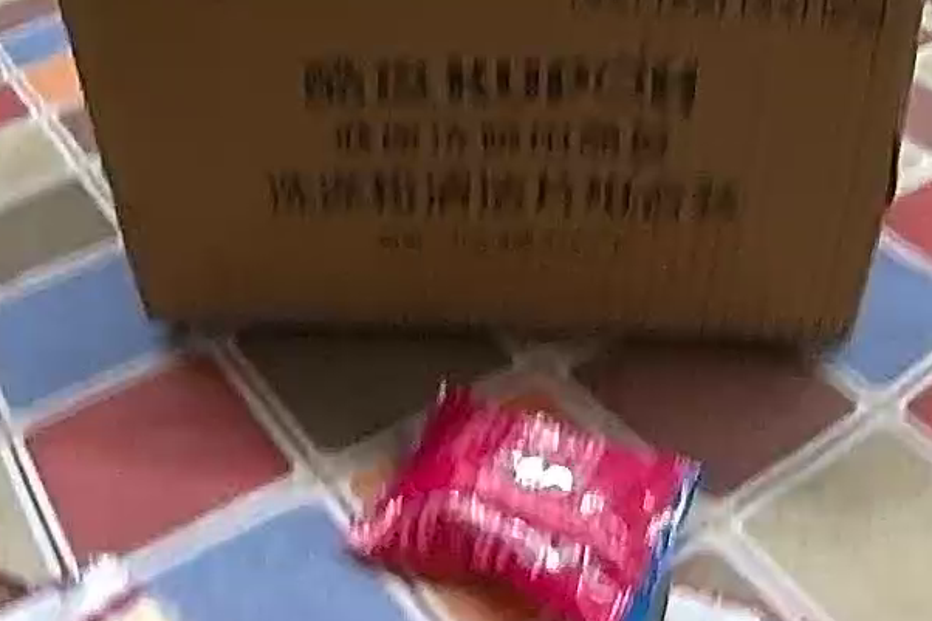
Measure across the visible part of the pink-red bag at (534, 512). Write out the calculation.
Actual span ≈ 7.6 cm
Edges: (401, 462), (672, 564)
Apparent span = √((672 − 401)² + (564 − 462)²) = 290 px
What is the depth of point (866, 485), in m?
0.237
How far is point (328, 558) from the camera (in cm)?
24.7
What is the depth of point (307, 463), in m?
0.270
